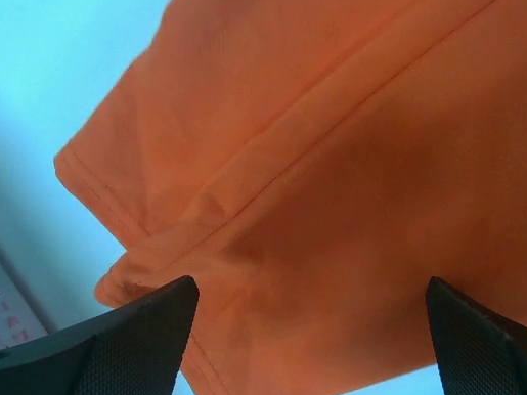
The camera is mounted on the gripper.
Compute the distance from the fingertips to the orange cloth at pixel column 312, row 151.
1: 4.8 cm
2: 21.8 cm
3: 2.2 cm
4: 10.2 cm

1

